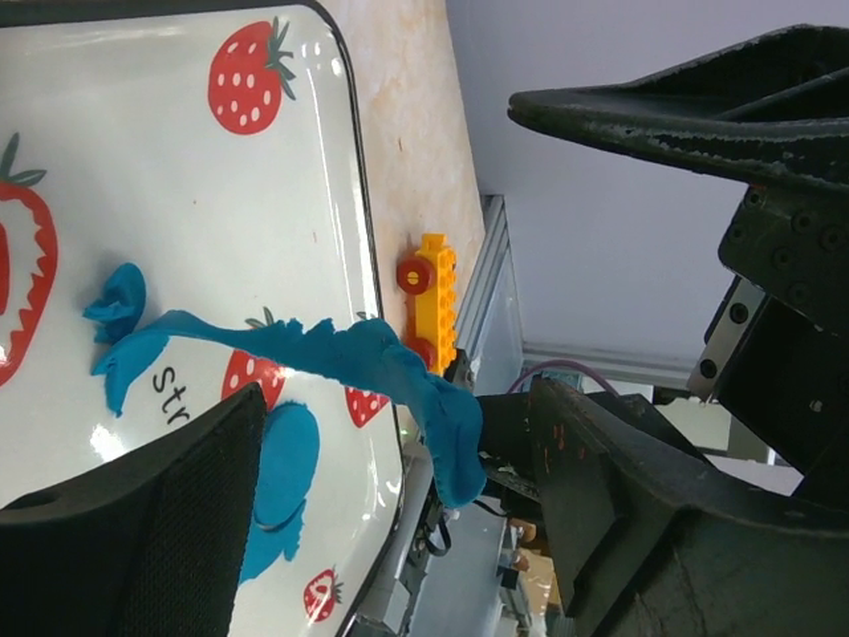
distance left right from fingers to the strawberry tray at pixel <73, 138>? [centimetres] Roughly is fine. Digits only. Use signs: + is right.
-10
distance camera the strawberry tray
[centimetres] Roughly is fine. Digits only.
17
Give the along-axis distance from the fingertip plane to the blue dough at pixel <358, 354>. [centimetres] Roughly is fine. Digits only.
1
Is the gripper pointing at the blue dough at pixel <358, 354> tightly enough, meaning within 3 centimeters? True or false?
true
